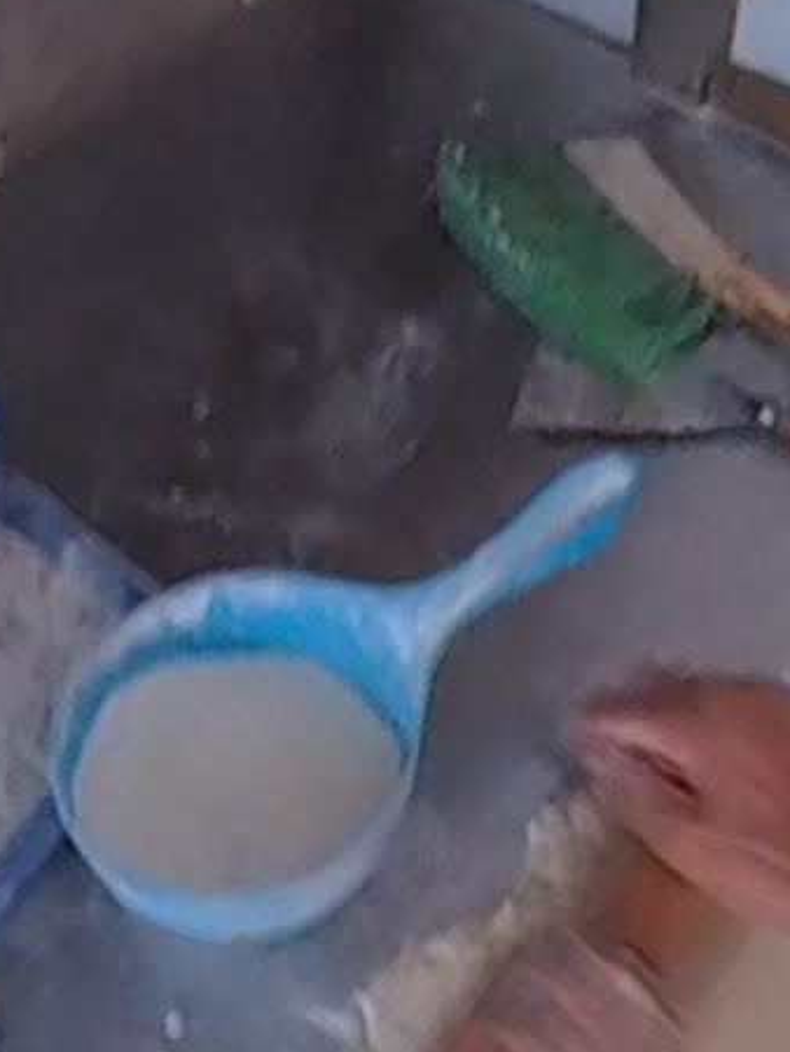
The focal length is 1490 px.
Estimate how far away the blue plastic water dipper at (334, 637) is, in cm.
58.1
